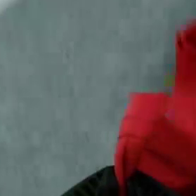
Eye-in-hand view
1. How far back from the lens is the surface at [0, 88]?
Around 34.3 cm
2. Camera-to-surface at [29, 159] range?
Around 30.7 cm
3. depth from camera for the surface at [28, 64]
Around 33.7 cm
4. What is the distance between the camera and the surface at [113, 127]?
Around 28.1 cm
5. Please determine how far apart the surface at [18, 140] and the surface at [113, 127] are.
Around 9.8 cm
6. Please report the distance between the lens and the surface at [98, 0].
Around 32.2 cm
